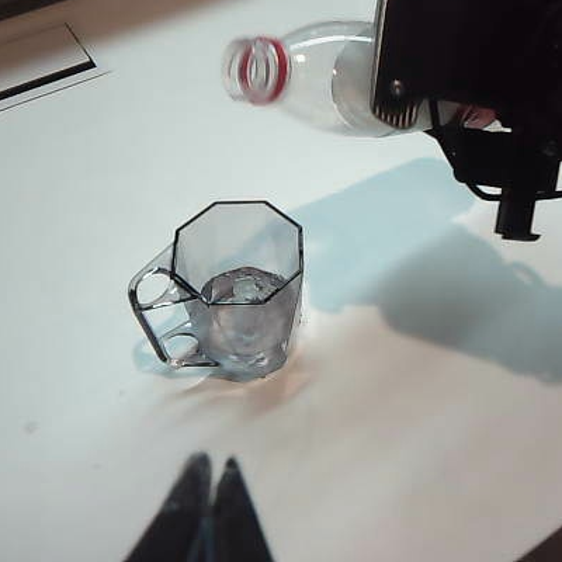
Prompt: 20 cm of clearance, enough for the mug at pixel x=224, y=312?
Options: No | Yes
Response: Yes

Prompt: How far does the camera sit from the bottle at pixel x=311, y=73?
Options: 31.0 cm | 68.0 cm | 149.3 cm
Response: 31.0 cm

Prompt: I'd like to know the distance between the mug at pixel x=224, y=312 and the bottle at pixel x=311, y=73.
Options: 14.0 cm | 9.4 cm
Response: 14.0 cm

